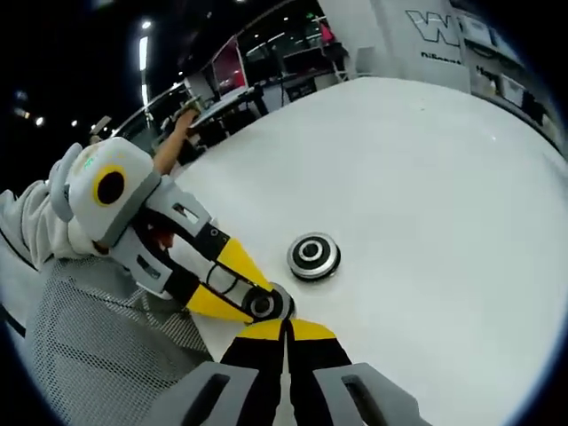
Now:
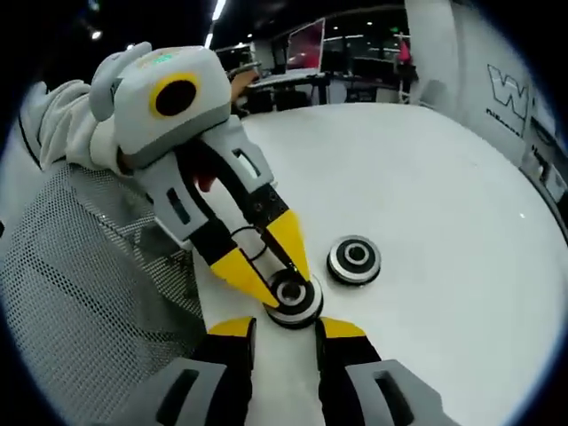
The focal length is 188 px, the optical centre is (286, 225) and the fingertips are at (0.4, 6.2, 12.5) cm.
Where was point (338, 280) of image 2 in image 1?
[303, 280]
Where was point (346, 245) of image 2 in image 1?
[299, 246]
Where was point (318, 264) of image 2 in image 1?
[284, 270]
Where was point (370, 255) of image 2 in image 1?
[324, 247]
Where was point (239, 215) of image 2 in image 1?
[201, 257]
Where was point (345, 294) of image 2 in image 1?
[314, 289]
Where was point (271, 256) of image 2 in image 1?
[239, 281]
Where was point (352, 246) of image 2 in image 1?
[305, 245]
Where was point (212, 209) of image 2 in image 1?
[174, 260]
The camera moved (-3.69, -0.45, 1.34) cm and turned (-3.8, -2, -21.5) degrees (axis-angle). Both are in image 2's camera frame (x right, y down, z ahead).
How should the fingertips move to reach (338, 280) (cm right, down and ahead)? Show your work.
Match in image 1: (303, 280)
Lens distortion: small
With the camera's turn undone = (303, 280) rotated by (3.8, 2, 21.5) degrees = (290, 271)
Disparity in x = 290 - 338 = -48 px
Pixels from centre = 290 - 286 = 4 px
Depth = (focal length * move right - pixels from centre * move ahead) / disparity = (188 * (-3.69) - 4 * 1.34) / (-48) = (-693.72 - 5.36) / (-48) = -699.08 / (-48) = 14.6 cm
Right of the camera ~ 4.3 cm
Down from the camera ~ 4.6 cm
From the fingertips = (right, down, depth) - fingertips = (4.3, 4.6, 14.6) - (0.4, 6.2, 12.5) = (3.9, -1.6, 2.1) cm
Between the fingers? no
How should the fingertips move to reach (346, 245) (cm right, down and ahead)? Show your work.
Match in image 1: (299, 246)
Lens distortion: small
With the camera's turn undone = (299, 246) rotated by (3.8, 2, 21.5) degrees = (299, 238)
Disparity in x = 299 - 346 = -47 px
Pixels from centre = 299 - 286 = 13 px
Depth = (focal length * move right - pixels from centre * move ahead) / disparity = (188 * (-3.69) - 13 * 1.34) / (-47) = (-693.72 - 17.42) / (-47) = -711.14 / (-47) = 15.1 cm
Right of the camera ~ 5.1 cm
Down from the camera ~ 1.7 cm
From the fingertips = (right, down, depth) - fingertips = (5.1, 1.7, 15.1) - (0.4, 6.2, 12.5) = (4.7, -4.5, 2.6) cm
Between the fingers? no
